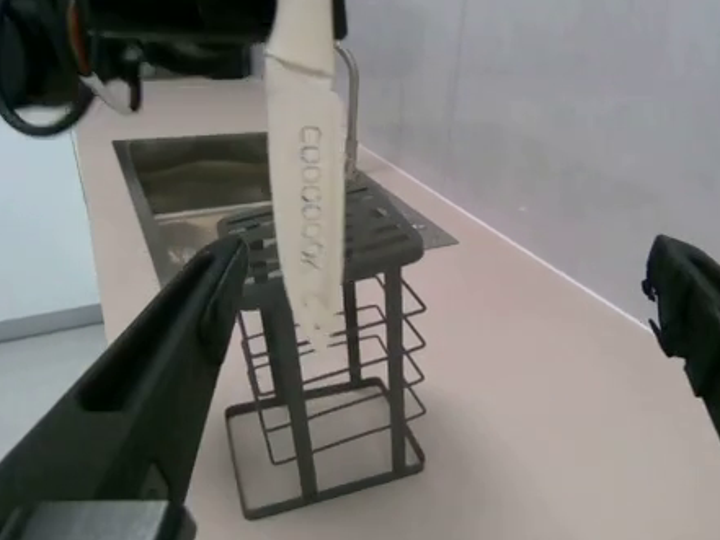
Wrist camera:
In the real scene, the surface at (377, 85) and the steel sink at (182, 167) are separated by 18.8 inches, point to point.
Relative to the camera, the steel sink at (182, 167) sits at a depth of 45.5 inches.
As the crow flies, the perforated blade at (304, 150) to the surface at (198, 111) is 49.8 inches.
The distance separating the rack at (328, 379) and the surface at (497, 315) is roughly 8.1 inches.
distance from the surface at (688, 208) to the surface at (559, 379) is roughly 11.0 inches
